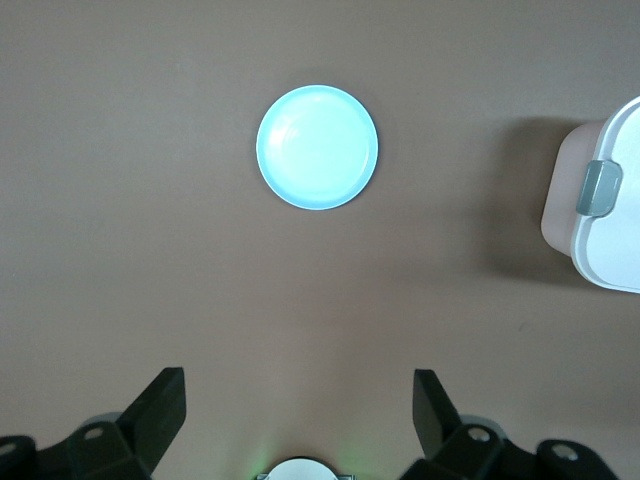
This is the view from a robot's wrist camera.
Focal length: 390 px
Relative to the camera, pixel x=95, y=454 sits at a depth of 9.7 centimeters.
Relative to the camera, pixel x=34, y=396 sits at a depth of 71.7 centimeters.
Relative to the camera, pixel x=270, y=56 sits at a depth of 58.0 centimeters.
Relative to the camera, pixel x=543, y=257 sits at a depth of 62.8 centimeters.
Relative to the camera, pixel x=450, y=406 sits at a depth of 12.1 centimeters.
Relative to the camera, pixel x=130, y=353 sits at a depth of 69.1 centimeters.
